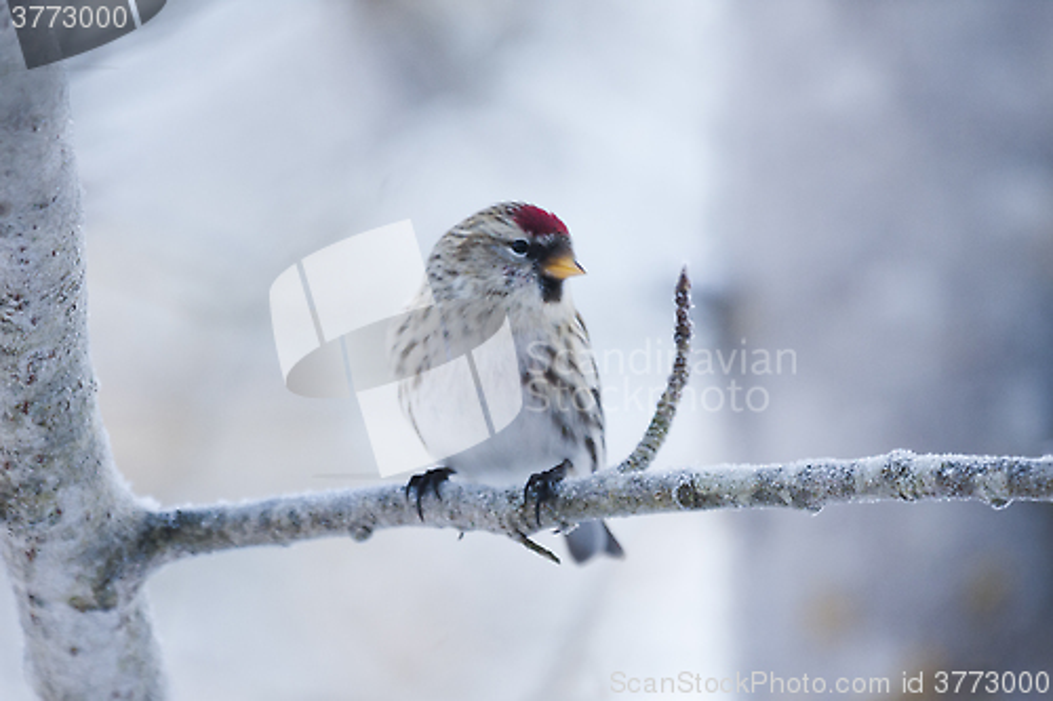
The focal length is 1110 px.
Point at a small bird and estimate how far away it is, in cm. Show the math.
Pixel: (546, 358)
Endpoints: (479, 215), (580, 561)
Span in pixels = √((580 − 479)² + (561 − 215)²) = 360 px
True span ≈ 11.7 cm
Distance from the camera = focal length × true span / span in pixels = 1110 × 11.7 / 360 = 36.1 cm
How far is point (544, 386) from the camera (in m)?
0.362
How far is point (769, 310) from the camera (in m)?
0.383
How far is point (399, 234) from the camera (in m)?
0.382
